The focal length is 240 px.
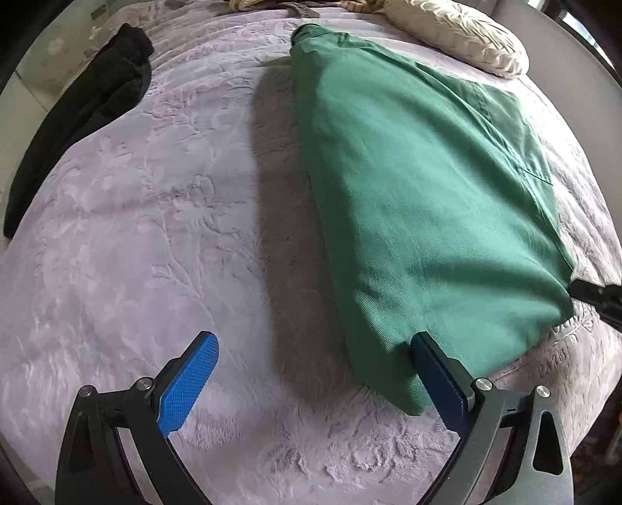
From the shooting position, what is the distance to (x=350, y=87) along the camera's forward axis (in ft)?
0.450

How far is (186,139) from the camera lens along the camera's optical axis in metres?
0.195

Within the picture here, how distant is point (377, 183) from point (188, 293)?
150 mm

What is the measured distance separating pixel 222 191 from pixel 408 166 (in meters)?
0.138

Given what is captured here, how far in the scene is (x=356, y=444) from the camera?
137mm

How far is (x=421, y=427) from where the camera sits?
0.137 metres

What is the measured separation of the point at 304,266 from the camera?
6.32 inches

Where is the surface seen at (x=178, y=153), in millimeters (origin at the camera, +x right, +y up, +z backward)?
(-131, 108, -190)

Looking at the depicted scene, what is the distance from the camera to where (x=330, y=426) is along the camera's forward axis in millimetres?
142

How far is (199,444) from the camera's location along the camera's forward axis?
0.458 ft

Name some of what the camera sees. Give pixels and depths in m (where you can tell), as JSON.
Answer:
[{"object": "cream pillow", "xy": [459, 35]}, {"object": "black garment", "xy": [78, 116]}, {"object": "large green garment", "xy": [427, 202], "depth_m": 0.121}, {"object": "lavender blanket", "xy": [155, 232], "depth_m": 0.172}]

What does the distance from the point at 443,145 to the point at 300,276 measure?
14.1cm

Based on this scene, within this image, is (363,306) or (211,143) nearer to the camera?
(363,306)

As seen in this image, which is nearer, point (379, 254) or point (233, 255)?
point (379, 254)

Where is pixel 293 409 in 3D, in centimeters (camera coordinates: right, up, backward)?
(-1.3, -10.5, -14.7)

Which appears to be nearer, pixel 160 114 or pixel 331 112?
pixel 331 112

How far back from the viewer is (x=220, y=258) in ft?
0.538

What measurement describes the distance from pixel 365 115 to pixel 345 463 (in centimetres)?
24.9
